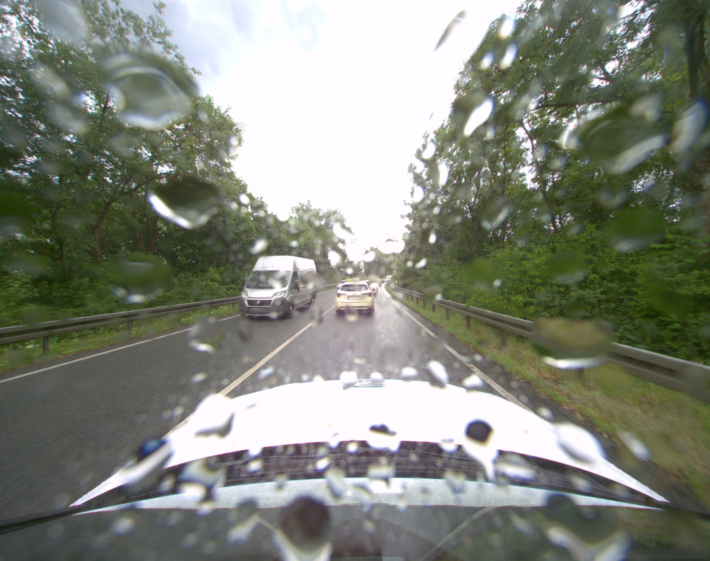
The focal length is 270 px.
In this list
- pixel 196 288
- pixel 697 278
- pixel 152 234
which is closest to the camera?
pixel 697 278

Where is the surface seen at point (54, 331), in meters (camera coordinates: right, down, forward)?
(-6.62, 1.12, 5.77)

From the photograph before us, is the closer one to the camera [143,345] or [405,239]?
[143,345]

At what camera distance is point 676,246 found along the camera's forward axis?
5059mm

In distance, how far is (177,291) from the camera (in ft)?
45.7

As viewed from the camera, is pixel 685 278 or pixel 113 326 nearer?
pixel 685 278

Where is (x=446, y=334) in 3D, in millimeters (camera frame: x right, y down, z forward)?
(2416, 1533, 7446)

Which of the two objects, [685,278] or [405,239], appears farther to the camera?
[405,239]

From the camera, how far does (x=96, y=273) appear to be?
30.8ft

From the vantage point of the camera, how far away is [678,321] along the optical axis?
4.87 metres

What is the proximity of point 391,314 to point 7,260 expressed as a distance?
12580 millimetres

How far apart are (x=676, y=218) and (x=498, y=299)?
4019 millimetres

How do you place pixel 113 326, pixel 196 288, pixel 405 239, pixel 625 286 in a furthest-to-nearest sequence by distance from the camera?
1. pixel 405 239
2. pixel 196 288
3. pixel 113 326
4. pixel 625 286

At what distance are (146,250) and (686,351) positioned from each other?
850 inches

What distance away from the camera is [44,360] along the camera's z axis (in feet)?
17.3

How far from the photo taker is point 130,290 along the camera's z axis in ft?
37.3

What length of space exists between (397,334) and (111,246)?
16.8 meters

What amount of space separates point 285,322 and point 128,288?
7931mm

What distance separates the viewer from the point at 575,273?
6.71m

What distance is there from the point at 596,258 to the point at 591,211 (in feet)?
14.5

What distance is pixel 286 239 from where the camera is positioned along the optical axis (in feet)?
110

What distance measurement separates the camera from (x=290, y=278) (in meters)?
12.4

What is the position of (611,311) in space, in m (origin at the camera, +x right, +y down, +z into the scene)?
(5.96, 0.76, 6.30)
